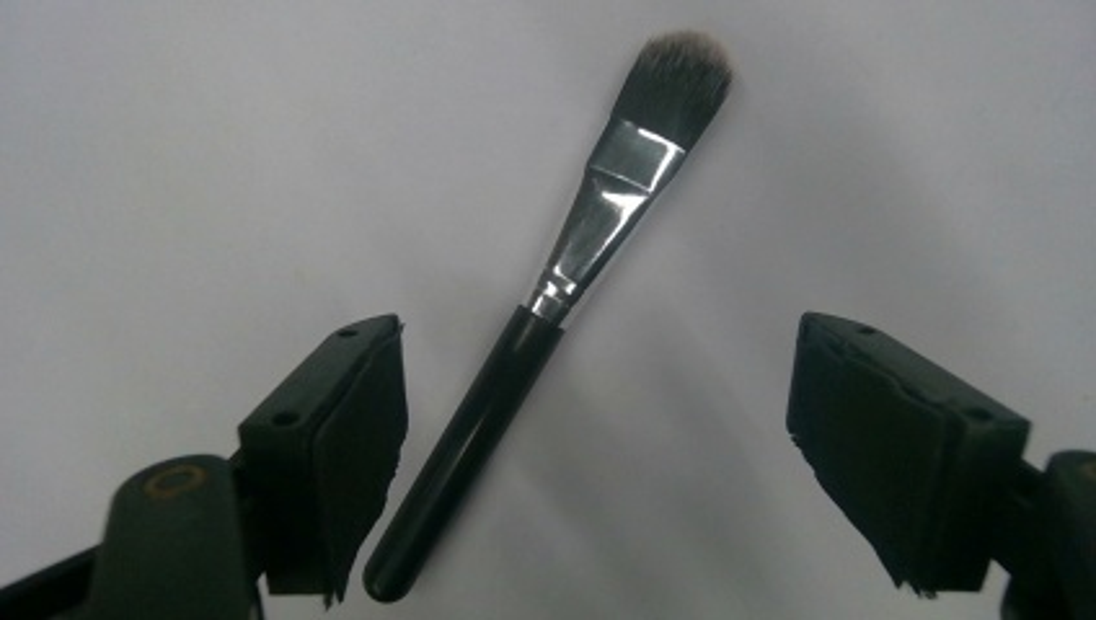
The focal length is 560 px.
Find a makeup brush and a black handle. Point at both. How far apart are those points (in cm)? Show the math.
Makeup brush: pixel (678, 78), depth ≈ 11.9 cm
Black handle: pixel (531, 337), depth ≈ 12.4 cm
Offset across the image ≈ 6.3 cm
Depth offset = 12.4 - 11.9 = 0.5 cm
Straight-line distance = sqrt(offset across the image^2 + depth offset^2) = sqrt(6.3^2 + 0.5^2) = 6.3 cm
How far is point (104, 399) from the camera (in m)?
0.130
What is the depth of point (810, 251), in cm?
12.8
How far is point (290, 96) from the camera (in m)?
0.127
